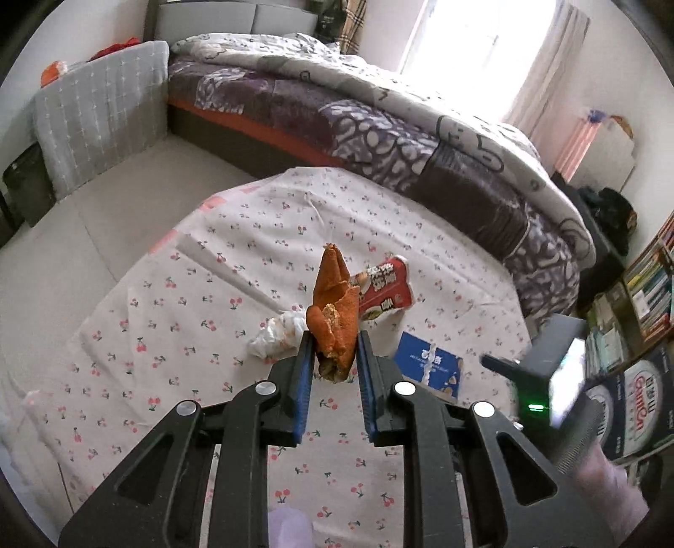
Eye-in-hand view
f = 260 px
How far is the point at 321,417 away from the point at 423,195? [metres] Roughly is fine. 0.49 metres
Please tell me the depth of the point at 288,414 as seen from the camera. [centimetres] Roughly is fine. 7 centimetres
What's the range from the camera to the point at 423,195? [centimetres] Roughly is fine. 54 centimetres
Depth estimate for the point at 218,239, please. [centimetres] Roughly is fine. 33 centimetres
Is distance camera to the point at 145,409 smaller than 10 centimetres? no
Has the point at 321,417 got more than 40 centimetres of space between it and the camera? no
